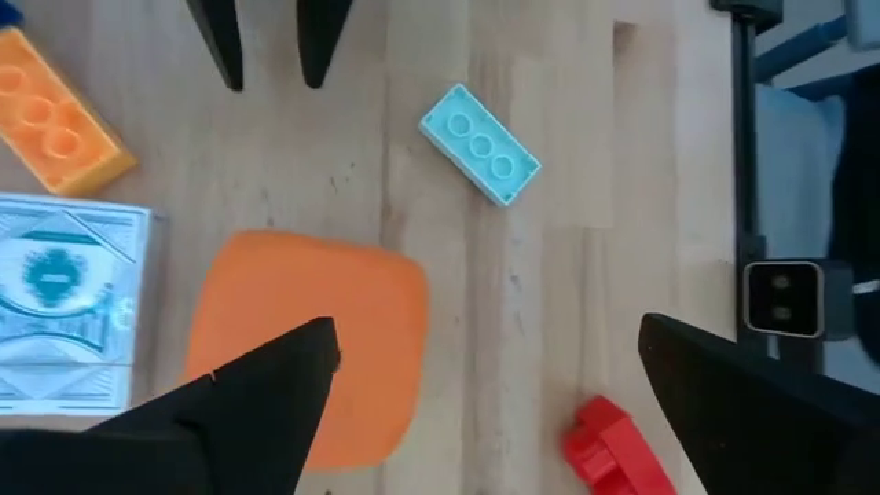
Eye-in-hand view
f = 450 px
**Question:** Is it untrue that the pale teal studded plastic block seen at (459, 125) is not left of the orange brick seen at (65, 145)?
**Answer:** No

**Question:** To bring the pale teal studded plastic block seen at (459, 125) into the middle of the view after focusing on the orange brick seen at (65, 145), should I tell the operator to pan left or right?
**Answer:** Right

